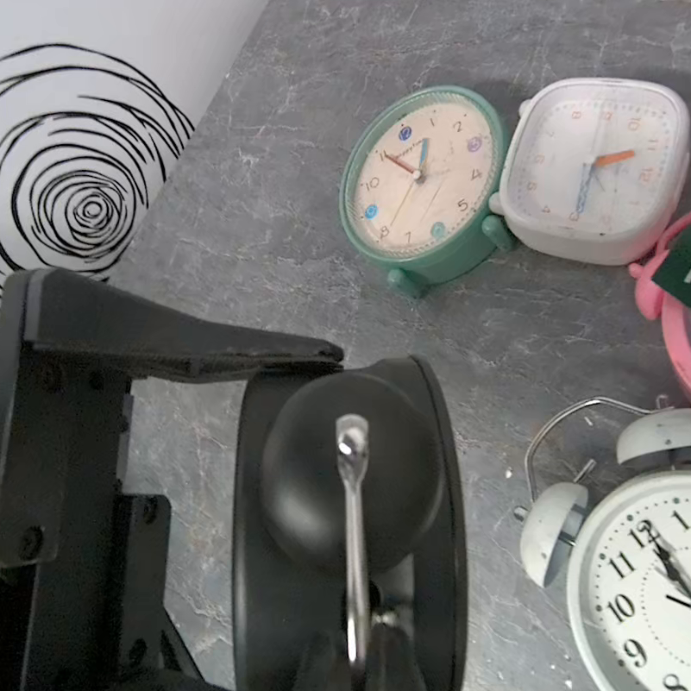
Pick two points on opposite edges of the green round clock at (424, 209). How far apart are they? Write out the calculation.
True size ≈ 13.3 cm
Edges: (422, 90), (426, 290)
Size in the image = √((426 - 422)² + (290 - 90)²) = 200 px
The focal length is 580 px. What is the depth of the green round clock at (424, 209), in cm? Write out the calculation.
Depth = focal length × true size / size in the image = 580 × 13.3 / 200 = 38.6 cm
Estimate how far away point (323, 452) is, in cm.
10.1
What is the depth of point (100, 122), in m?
0.624
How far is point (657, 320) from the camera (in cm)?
31.5
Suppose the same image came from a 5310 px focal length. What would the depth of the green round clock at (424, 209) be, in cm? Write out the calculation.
Depth = focal length × true size / size in the image = 5310 × 13.3 / 200 = 353.1 cm
